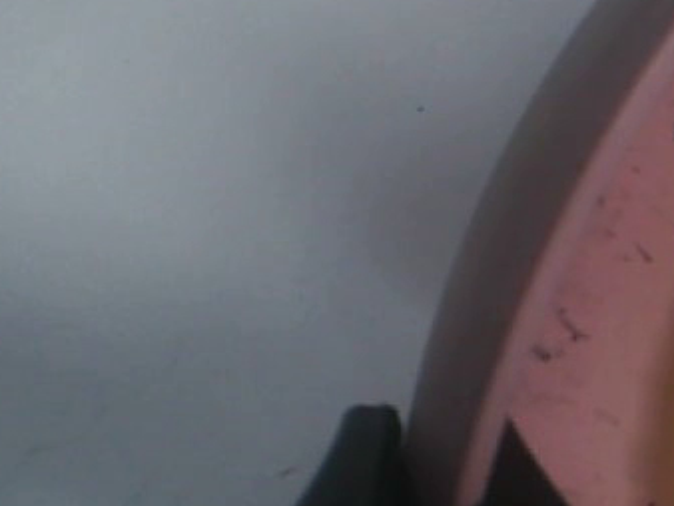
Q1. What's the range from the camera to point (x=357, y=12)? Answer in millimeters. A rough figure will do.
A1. 222mm

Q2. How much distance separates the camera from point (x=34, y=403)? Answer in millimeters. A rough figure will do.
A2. 228mm

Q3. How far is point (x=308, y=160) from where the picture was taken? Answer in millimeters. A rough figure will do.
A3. 230mm

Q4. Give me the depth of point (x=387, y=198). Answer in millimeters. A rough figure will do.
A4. 241mm

